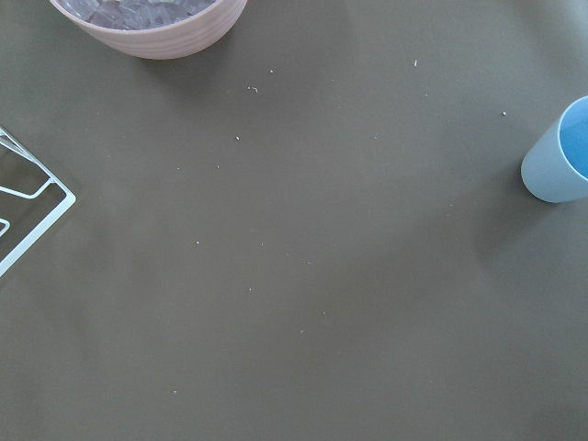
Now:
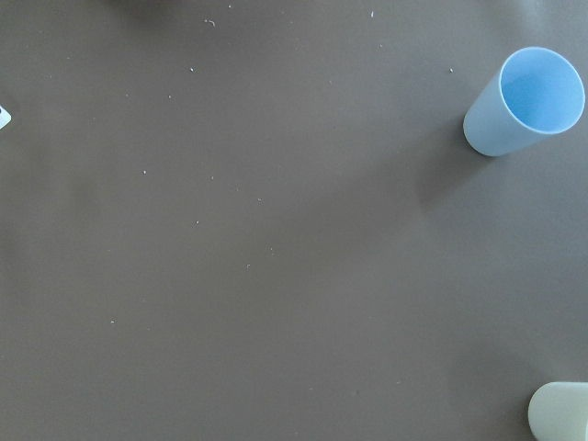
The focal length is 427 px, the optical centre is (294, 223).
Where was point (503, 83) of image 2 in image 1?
[563, 130]
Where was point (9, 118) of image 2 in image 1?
[74, 199]
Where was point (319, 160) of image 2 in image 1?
[368, 219]
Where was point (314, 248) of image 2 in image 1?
[368, 311]
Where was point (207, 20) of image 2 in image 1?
[250, 87]
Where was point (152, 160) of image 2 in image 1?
[204, 230]
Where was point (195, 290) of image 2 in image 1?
[250, 359]
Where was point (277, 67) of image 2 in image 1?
[321, 127]
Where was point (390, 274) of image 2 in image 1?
[450, 336]
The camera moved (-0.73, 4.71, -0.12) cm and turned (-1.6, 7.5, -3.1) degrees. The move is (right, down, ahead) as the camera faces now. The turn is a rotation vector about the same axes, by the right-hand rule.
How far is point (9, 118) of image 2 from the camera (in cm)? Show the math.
In image 1: (74, 199)
Lens distortion: small
Corrected for the turn = (74, 199) rotated by (1.6, -7.5, 3.1) degrees = (-1, 170)
Shift in y = 170 - 118 = 52 px
Pixels from centre = 170 - 223 = -53 px
Depth = (focal length × move down - pixels from centre × move ahead) / shift = (427 × 4.71 - (-53) × (-0.12)) / 52 = (2011.17 - 6.36) / 52 = 2004.81 / 52 = 38.6 cm
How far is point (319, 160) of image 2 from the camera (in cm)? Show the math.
In image 1: (368, 219)
Lens distortion: small
Corrected for the turn = (368, 219) rotated by (1.6, -7.5, 3.1) degrees = (312, 210)
Shift in y = 210 - 160 = 50 px
Pixels from centre = 210 - 223 = -13 px
Depth = (focal length × move down - pixels from centre × move ahead) / shift = (427 × 4.71 - (-13) × (-0.12)) / 50 = (2011.17 - 1.56) / 50 = 2009.61 / 50 = 40.2 cm
